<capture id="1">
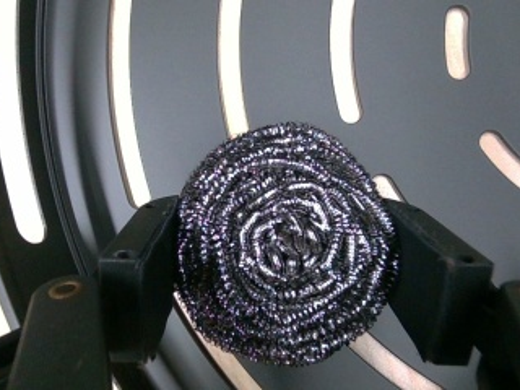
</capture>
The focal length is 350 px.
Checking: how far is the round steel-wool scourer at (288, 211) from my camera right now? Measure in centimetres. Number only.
7.3
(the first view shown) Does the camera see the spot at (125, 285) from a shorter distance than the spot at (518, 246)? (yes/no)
Yes
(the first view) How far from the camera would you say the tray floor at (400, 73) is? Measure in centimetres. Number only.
12.9
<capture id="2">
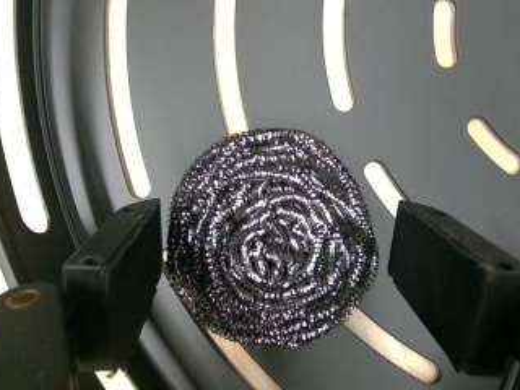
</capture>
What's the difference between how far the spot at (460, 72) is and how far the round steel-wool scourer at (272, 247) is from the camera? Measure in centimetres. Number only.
4.0
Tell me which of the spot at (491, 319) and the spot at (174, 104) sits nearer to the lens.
spot at (491, 319)
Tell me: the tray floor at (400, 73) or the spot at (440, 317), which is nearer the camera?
spot at (440, 317)
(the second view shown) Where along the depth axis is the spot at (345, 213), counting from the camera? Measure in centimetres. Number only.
9.4
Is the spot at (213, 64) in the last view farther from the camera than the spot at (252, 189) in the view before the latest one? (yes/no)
Yes
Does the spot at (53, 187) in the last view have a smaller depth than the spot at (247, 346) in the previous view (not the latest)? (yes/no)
No
